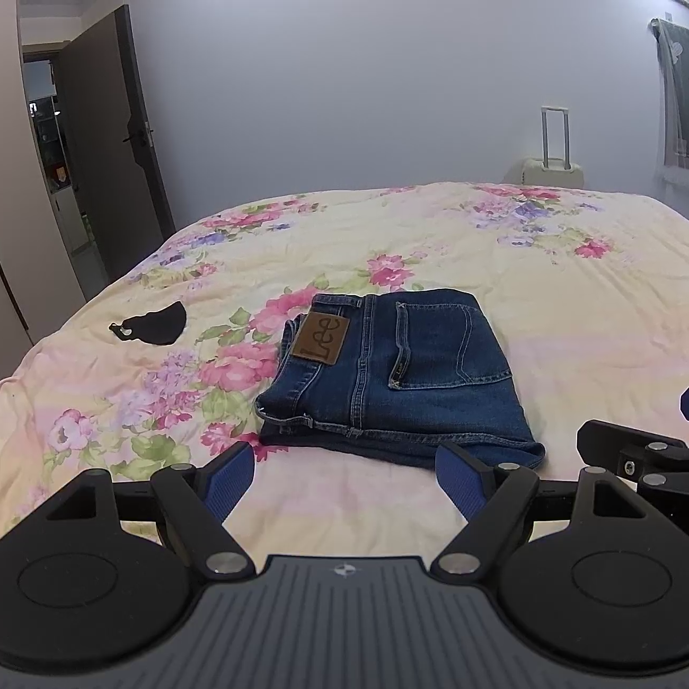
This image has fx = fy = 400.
Width-wise, the brown leather label comes in at 5 centimetres.
The depth of the floral bedspread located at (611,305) is 50 centimetres.
From the look of it, the jeans are 40 centimetres from the camera.
In this image, the depth of the brown leather label is roughly 46 centimetres.
